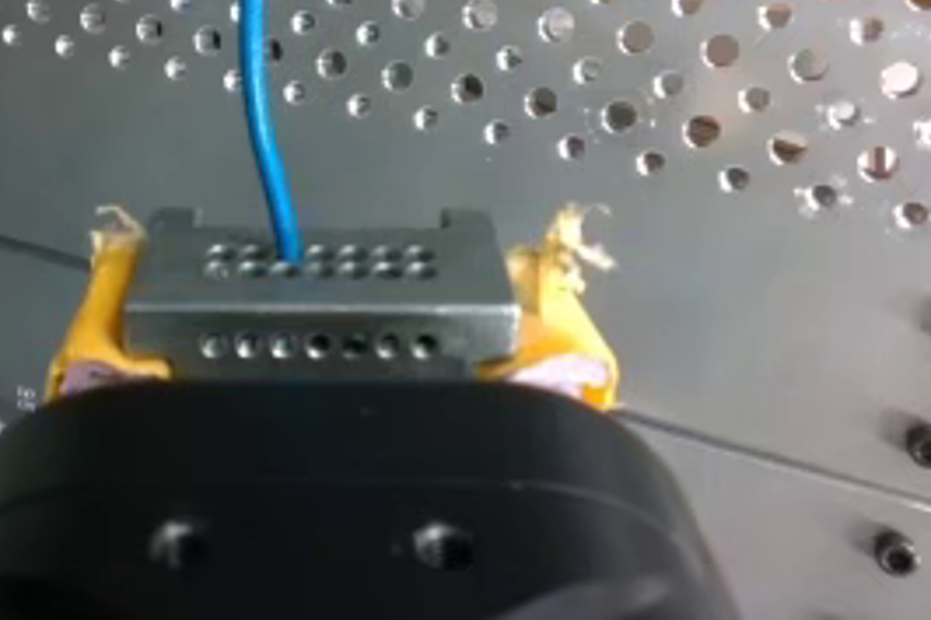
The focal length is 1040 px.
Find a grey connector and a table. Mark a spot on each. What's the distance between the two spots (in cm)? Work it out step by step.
Grey connector: at (320, 281), depth ~ 11.9 cm
Table: at (715, 43), depth ~ 25.7 cm
Gap in the image plane ~ 10.9 cm
Depth gap = 25.7 - 11.9 = 13.8 cm
Distance = sqrt(gap in the image plane**2 + depth gap**2) = sqrt(10.9**2 + 13.8**2) = 17.6 cm
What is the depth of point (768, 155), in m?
0.257
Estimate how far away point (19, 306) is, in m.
0.360
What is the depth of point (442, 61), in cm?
28.3
